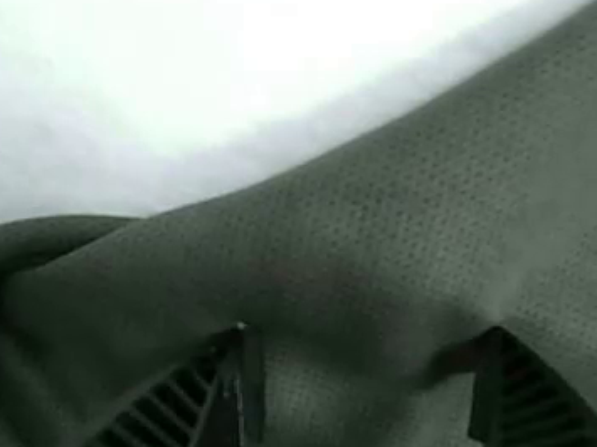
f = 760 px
The spot at pixel <532, 399> appears at a camera distance of 104 mm.
The segment joining the spot at pixel <264, 215> and the spot at pixel <343, 96> has a length of 21 mm.
Relative to the camera, the spot at pixel <315, 88> sits at a depth of 112 mm.
Seen from the camera, the spot at pixel <246, 291> lies at a depth of 118 mm.
The distance from the camera to the spot at pixel <180, 113> is 113 mm.
From the viewpoint of this photo, the spot at pixel <343, 96> is 113 mm away.
Seen from the camera, the spot at pixel <264, 215> lies at a depth of 113 mm.
From where the picture was taken, the spot at pixel <286, 140> is about 116 mm away.
